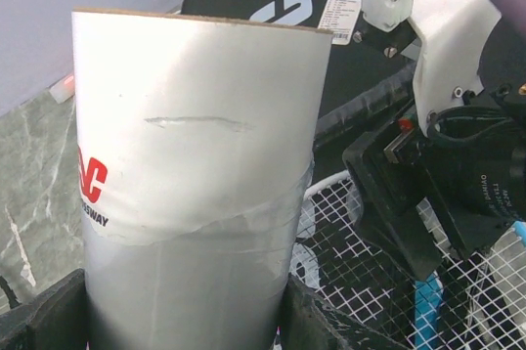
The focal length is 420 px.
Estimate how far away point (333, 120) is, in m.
0.354
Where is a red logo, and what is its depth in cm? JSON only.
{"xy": [92, 173], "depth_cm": 10.5}
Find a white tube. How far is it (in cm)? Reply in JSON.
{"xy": [198, 87], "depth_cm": 8.7}
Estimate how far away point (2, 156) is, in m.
0.485
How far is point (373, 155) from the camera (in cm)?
22.5
